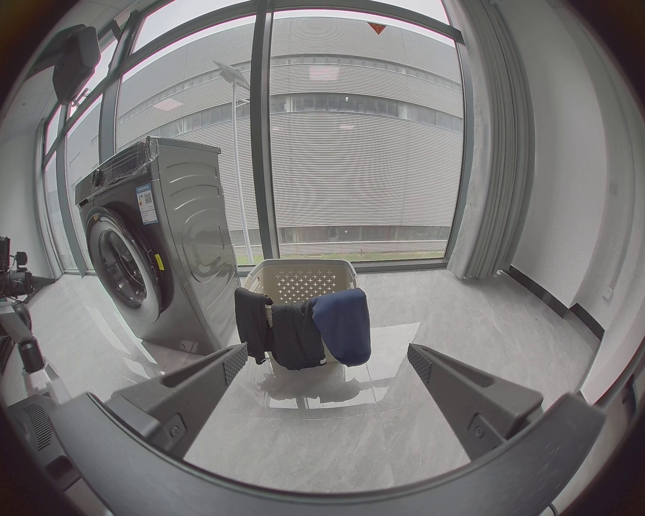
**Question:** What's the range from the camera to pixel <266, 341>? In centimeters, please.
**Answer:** 50 centimeters

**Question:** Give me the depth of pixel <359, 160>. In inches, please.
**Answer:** 41 inches

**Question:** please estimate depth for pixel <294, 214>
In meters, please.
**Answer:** 1.16 meters

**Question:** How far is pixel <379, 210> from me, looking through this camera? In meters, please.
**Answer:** 1.18 meters

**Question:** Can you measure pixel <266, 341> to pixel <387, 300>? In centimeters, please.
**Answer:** 74 centimeters

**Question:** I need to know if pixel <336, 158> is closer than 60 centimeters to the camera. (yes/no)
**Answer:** no

